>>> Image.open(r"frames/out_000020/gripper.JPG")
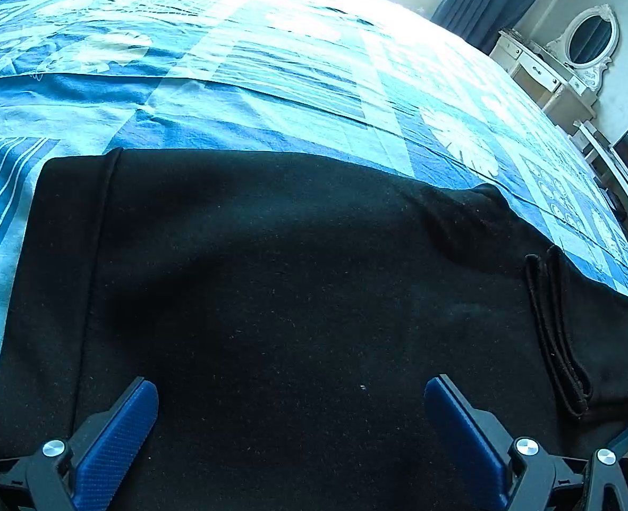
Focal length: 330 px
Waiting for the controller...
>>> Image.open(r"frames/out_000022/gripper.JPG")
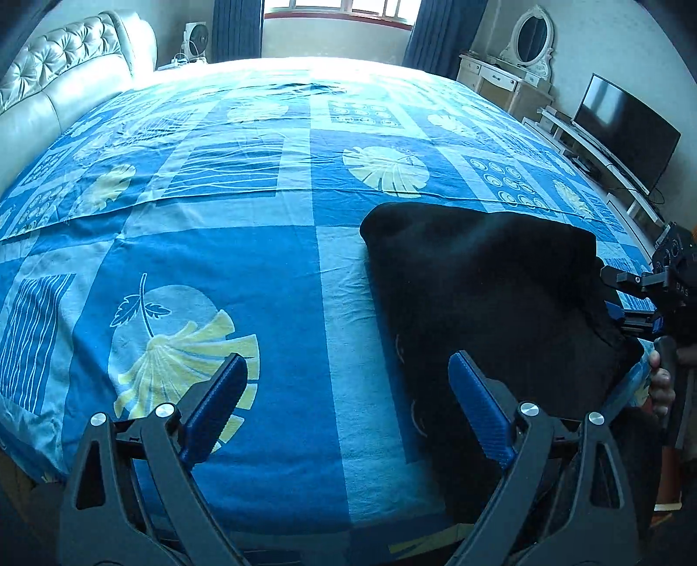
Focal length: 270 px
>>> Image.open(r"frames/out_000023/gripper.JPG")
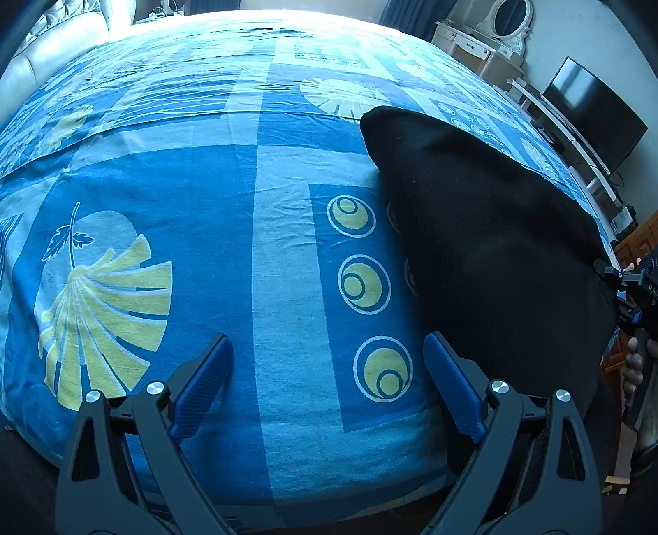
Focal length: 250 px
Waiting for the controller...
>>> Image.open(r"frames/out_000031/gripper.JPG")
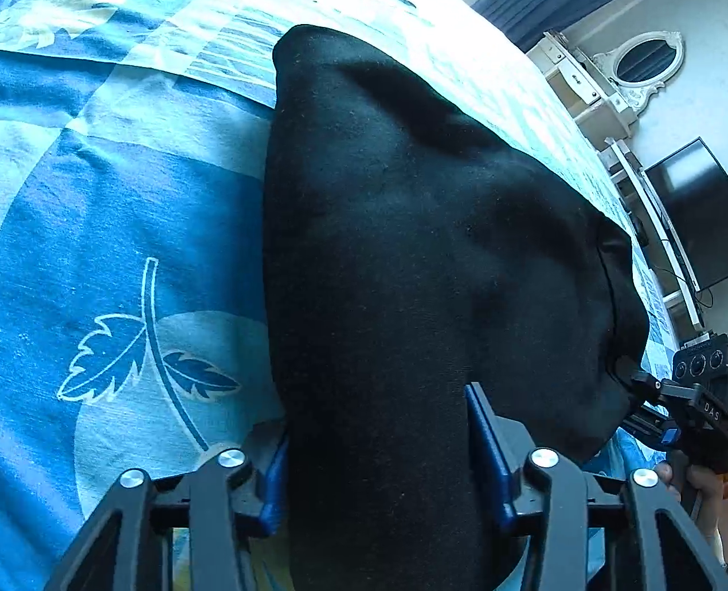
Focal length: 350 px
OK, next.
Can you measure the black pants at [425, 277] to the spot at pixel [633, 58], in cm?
Approximately 324.7 cm.
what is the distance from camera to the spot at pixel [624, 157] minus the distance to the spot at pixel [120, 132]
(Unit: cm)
Approximately 143.8 cm.
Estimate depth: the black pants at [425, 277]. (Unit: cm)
Approximately 11.0 cm.
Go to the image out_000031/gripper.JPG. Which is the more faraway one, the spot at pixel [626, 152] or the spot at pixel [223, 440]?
The spot at pixel [626, 152].
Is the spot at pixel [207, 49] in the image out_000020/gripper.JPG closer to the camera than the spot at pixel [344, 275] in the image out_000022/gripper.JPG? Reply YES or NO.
NO.
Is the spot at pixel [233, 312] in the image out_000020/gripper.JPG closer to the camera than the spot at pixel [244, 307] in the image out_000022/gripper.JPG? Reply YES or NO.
YES.
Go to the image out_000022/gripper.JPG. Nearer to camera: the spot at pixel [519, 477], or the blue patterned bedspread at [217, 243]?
The spot at pixel [519, 477].
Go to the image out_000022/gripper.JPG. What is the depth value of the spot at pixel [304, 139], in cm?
Approximately 34.7 cm.
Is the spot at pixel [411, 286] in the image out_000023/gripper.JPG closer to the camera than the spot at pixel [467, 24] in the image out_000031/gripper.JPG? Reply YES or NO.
YES.
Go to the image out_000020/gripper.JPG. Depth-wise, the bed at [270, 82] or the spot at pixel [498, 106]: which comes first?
The bed at [270, 82].
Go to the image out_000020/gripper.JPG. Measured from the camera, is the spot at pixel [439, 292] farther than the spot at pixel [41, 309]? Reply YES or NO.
YES.
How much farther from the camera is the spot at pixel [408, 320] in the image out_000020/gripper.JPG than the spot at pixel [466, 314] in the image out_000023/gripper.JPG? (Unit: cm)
3.4 cm.
